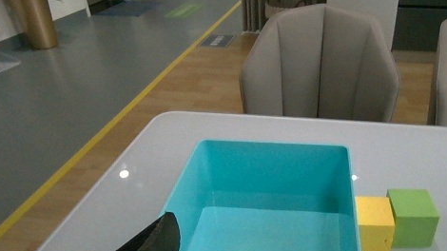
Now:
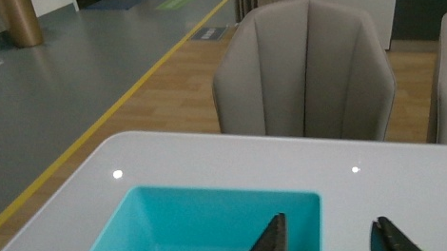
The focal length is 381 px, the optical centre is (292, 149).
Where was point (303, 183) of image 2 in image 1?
hidden
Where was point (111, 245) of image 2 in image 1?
[188, 181]
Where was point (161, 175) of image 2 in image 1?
hidden
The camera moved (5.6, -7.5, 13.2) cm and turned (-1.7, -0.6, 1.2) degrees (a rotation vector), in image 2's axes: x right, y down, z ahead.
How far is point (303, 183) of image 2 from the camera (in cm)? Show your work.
In image 1: hidden, so can't triangulate
Depth by eye ~ 66.0 cm
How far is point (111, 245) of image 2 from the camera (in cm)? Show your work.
In image 1: (188, 181)
Lens distortion: small
With the camera's turn undone = (188, 181) rotated by (1.7, 0.6, -1.2) degrees = (193, 172)
Disparity in x = 193 - 111 = 82 px
Pixels from centre = 193 - 292 = -99 px
Depth = (focal length * move right - pixels from centre * move ahead) / disparity = (381 * 5.6 - (-99) * 13.2) / 82 = (2133.6 - (-1306.8)) / 82 = 3440.4 / 82 = 42.0 cm
